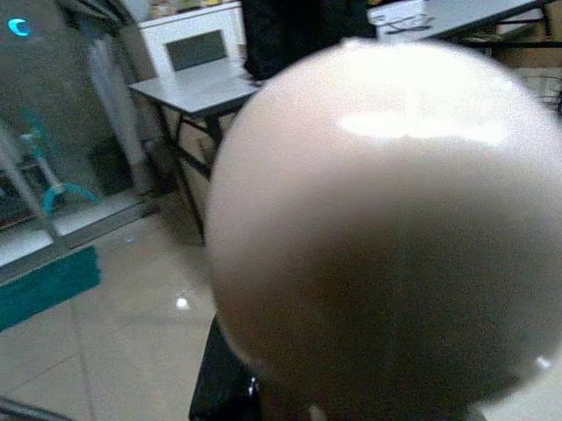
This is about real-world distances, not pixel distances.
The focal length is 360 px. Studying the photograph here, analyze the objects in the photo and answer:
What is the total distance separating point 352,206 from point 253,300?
0.03 meters

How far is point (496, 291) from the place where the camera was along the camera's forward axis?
0.06 meters

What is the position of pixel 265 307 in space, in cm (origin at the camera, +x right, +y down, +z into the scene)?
(-0.4, 1.9, 6.8)

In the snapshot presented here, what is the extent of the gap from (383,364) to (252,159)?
0.151 ft

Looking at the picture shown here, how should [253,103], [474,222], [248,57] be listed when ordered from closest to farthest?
[474,222]
[253,103]
[248,57]

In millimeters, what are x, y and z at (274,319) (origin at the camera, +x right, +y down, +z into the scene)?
(-2, 21, 68)

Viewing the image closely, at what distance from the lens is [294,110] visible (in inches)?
2.61

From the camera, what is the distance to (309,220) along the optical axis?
0.06 meters

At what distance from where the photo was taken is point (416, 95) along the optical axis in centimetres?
6.1

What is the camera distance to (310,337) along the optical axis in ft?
0.22

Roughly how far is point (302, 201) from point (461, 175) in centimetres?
2.5

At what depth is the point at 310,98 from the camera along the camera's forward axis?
66 mm

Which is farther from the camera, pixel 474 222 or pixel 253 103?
pixel 253 103

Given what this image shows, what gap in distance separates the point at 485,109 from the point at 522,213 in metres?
0.02

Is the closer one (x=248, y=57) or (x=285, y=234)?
(x=285, y=234)

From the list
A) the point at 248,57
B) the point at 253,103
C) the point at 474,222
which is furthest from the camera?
the point at 248,57

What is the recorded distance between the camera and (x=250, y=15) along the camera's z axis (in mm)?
773

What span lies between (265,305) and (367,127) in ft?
0.12

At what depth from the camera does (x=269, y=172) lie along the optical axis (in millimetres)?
65

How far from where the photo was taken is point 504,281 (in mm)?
59

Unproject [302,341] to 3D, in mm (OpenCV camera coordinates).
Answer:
(3, 25, 68)

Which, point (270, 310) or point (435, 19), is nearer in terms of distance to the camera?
point (270, 310)
